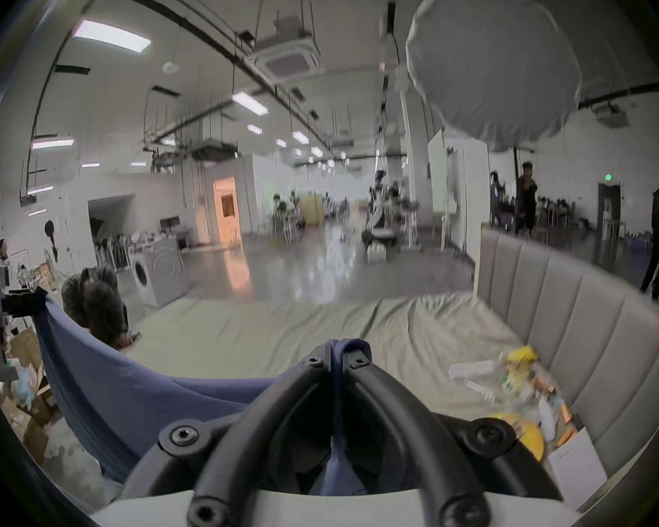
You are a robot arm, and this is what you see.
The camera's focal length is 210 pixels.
**Question:** Order point 462,392 and point 496,415 by distance to the camera: which is closest?
**Answer:** point 496,415

**Question:** Where along the depth axis is point 195,130, counting from the camera?
**Answer:** about 5.51m

**Question:** distance camera point 188,166
**Answer:** about 6.17m

